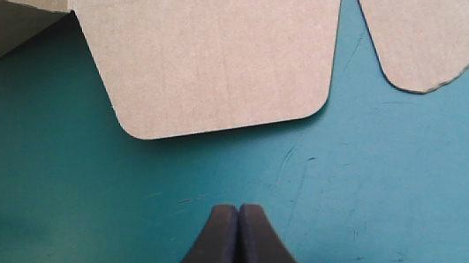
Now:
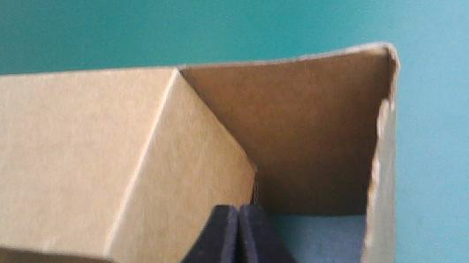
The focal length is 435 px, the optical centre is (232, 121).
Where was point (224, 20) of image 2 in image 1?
out of view
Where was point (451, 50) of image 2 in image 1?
out of view
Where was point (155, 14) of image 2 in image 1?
out of view
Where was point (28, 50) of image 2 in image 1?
out of view
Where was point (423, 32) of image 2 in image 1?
out of view
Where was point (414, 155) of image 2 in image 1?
out of view
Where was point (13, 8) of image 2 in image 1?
out of view
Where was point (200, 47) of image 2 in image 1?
out of view
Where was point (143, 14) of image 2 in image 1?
out of view
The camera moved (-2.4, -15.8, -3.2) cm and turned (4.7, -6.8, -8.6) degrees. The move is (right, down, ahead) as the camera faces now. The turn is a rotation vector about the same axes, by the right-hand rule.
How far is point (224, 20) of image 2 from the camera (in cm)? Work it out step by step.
In image 1: out of view, so can't triangulate
Estimated depth: about 46.7 cm
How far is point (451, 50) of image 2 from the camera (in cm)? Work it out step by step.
In image 1: out of view, so can't triangulate
Estimated depth: about 37.5 cm
